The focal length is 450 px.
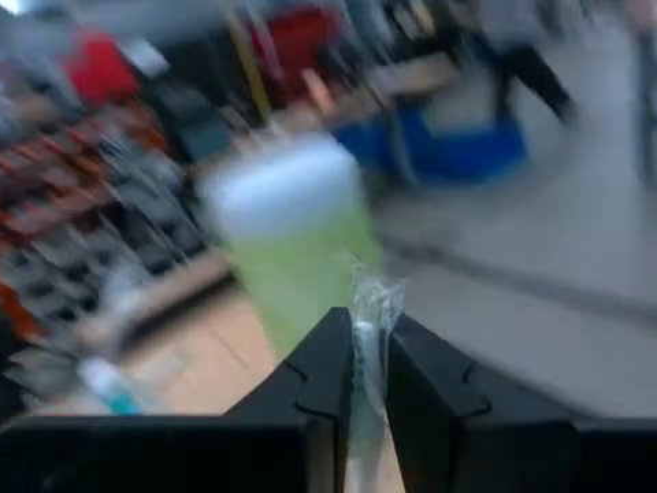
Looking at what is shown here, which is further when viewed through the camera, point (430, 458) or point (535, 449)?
point (430, 458)

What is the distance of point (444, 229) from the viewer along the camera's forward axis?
262.5 centimetres

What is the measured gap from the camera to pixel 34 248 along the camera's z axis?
1853 mm

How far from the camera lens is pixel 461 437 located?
57mm

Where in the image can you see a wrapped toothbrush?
[368, 322]

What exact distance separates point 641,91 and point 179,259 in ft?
7.820

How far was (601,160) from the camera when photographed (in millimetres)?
2791

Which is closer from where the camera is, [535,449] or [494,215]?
[535,449]

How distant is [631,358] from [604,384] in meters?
0.148

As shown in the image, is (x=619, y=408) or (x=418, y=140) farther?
(x=418, y=140)

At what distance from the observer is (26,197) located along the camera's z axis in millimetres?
1829

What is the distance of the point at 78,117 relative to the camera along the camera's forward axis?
187.2 cm

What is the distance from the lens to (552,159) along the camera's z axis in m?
3.066

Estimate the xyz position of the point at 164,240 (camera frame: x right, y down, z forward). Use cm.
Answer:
(-79.2, -3.0, 211.8)

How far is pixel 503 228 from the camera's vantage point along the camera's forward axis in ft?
7.927

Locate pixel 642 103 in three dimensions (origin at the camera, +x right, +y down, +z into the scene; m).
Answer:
(1.554, -0.708, 2.196)

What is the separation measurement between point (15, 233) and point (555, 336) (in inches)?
85.54

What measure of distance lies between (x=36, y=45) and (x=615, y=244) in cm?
456.9
